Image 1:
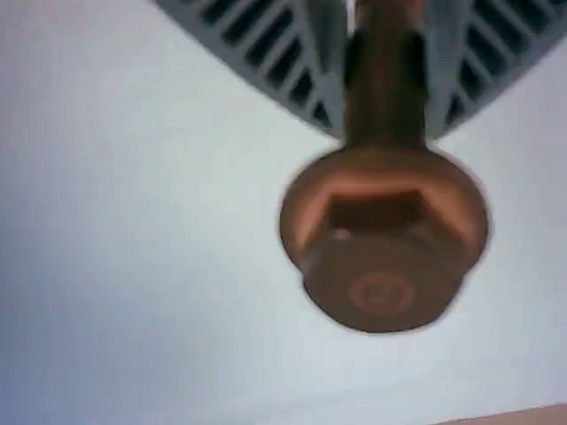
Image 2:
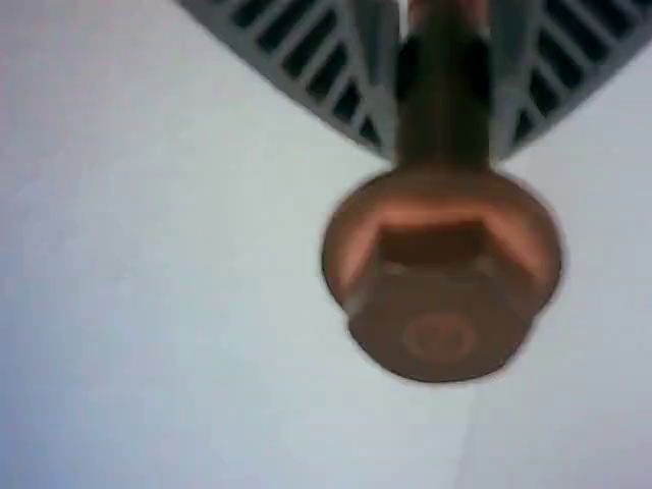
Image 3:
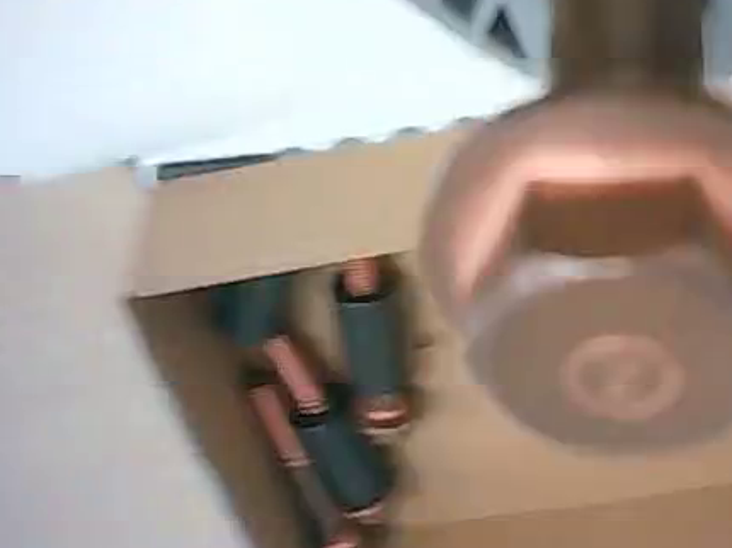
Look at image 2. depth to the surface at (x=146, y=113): 33.9 centimetres
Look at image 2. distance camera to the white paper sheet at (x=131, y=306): 30.8 centimetres
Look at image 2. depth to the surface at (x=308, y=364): 28.9 centimetres
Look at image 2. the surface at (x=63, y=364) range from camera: 30.4 centimetres
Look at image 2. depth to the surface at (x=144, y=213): 32.2 centimetres
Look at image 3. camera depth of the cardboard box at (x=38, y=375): 36.3 centimetres
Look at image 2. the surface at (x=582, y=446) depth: 26.5 centimetres
